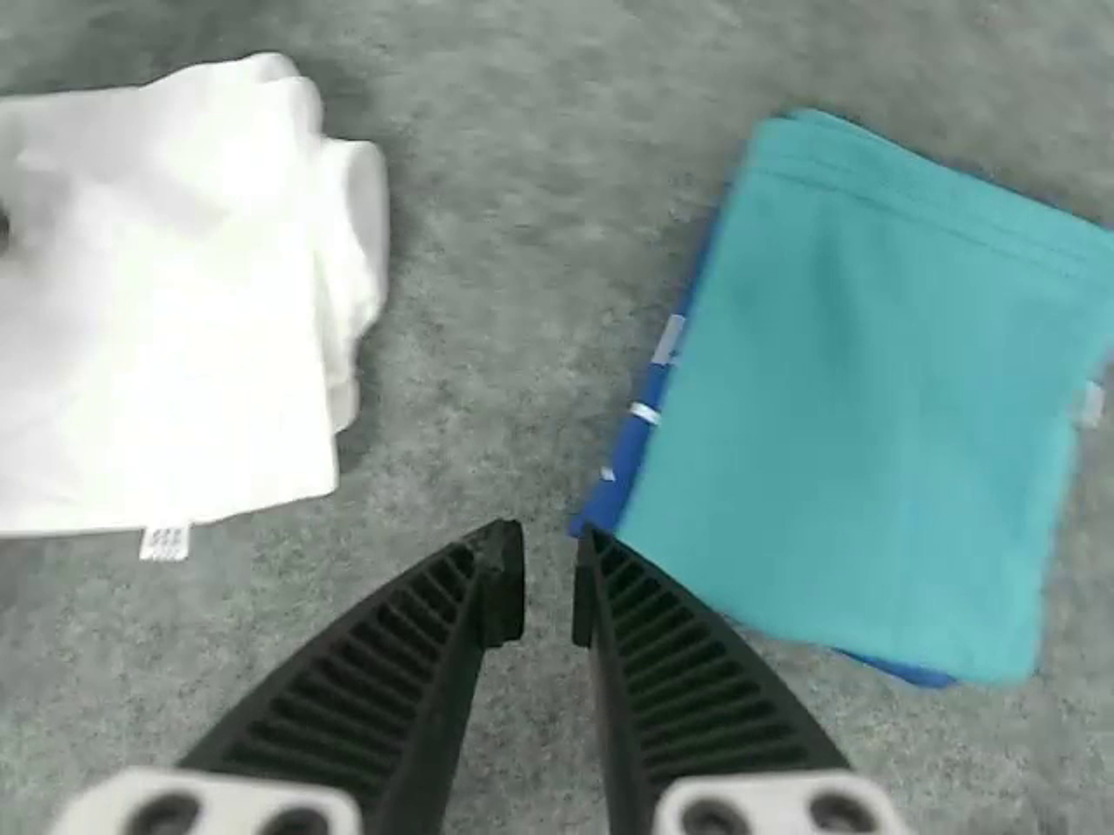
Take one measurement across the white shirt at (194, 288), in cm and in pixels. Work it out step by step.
Real span: about 15.9 cm
Opposite edges: (194, 66), (194, 524)
Apparent span = 524 - 66 = 458 px
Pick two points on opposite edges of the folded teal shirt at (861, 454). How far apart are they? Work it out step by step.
Real span: about 16.6 cm
Opposite edges: (785, 638), (975, 180)
Apparent span = sqrt((975 - 785)^2 + (638 - 180)^2) = 496 px
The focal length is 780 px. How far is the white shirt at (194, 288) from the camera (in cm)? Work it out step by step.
Depth = focal length * real span / apparent span = 780 * 15.9 / 458 = 27.1 cm
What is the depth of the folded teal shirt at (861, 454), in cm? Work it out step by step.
Depth = focal length * real span / apparent span = 780 * 16.6 / 496 = 26.1 cm
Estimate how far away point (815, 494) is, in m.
0.263
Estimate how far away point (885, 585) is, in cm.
26.1
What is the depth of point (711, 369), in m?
0.270
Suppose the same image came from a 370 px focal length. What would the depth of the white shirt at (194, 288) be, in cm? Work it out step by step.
Depth = focal length * real span / apparent span = 370 * 15.9 / 458 = 12.8 cm
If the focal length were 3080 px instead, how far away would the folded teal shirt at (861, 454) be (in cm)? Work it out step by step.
Depth = focal length * real span / apparent span = 3080 * 16.6 / 496 = 103.1 cm
